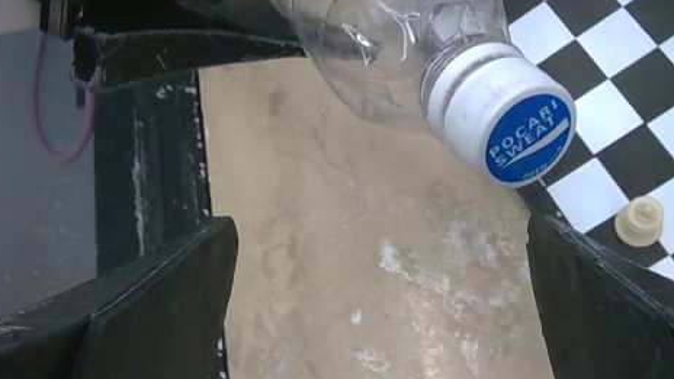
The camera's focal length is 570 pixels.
Question: Which border of the image, left or right, is nearer to the blue-topped cap located at column 519, row 129?
Answer: Right.

Question: Is a rightward sweep from the image centre the one that risks meeting the blue-topped cap located at column 519, row 129?
Answer: Yes.

